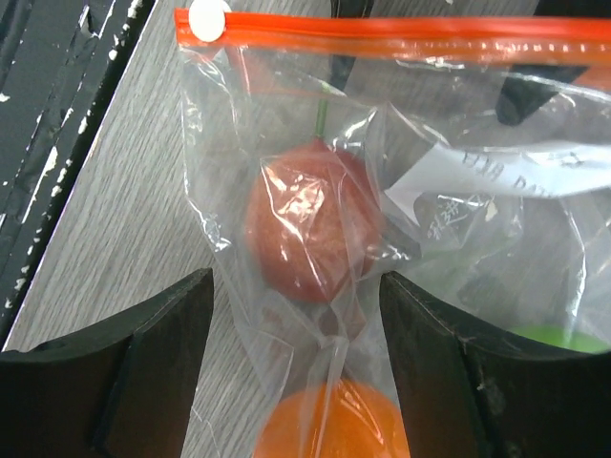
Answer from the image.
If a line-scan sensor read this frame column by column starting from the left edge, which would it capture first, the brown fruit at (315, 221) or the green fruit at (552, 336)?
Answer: the brown fruit
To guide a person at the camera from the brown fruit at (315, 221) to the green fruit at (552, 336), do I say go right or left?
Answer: right
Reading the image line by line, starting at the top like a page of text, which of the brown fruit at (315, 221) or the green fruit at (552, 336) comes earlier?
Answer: the brown fruit
